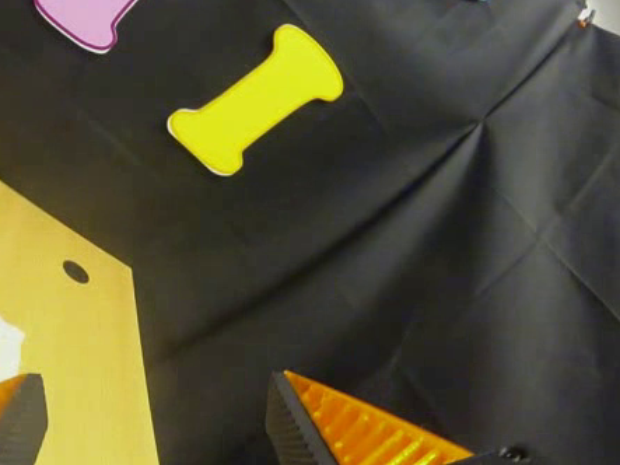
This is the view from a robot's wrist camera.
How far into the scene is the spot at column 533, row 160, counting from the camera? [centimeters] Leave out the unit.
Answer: 88.0
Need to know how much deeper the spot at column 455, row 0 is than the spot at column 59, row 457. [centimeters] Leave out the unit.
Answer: 38.8
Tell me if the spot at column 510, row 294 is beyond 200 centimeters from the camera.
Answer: Nope.
